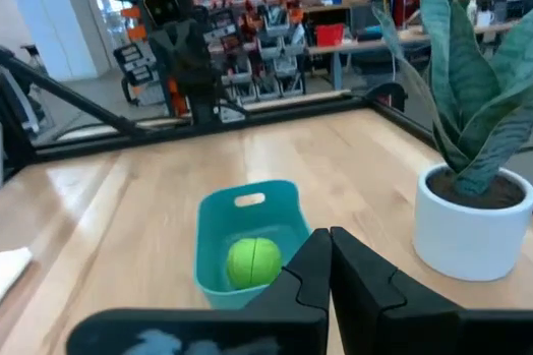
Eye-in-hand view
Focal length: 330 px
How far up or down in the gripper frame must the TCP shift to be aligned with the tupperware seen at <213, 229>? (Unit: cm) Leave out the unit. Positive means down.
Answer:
11.0
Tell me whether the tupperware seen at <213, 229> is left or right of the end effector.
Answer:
left
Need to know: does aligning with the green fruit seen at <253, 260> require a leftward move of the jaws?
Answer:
Yes.
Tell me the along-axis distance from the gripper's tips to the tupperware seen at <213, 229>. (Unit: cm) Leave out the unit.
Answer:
21.4
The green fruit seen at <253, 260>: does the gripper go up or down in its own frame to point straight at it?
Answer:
down
